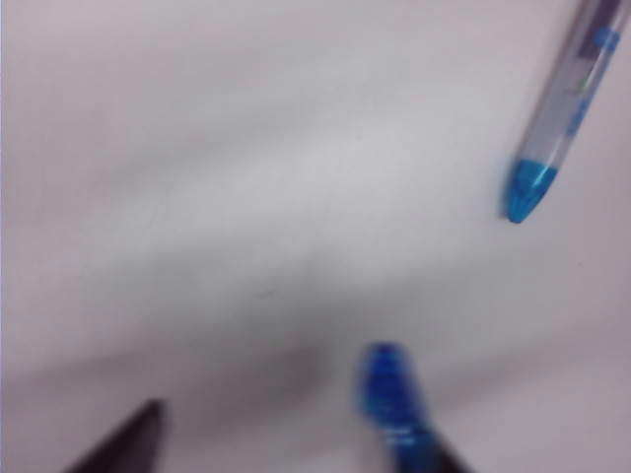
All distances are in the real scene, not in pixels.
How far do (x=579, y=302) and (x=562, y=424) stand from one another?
0.043m

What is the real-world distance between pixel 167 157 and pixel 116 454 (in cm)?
7.1

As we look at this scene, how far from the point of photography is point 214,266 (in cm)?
12.5

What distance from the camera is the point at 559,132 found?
122 mm

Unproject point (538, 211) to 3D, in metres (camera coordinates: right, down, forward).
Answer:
(0.063, -0.008, 0.132)

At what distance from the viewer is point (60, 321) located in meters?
0.123

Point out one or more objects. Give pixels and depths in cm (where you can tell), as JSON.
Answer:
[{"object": "pen", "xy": [564, 112], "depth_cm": 12.2}, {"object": "cap", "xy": [394, 404]}]

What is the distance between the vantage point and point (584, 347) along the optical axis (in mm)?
144

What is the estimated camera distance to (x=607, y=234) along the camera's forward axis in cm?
13.6

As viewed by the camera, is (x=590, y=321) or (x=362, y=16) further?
(x=590, y=321)

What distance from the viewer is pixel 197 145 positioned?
0.385 feet

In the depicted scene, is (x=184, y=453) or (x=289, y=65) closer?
(x=289, y=65)

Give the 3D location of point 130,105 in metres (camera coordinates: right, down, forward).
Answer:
(-0.049, -0.033, 0.114)

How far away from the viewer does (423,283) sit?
0.133 m

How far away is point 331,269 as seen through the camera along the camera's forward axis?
0.129 metres

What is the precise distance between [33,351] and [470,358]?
12.8cm

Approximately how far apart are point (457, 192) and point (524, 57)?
0.040m
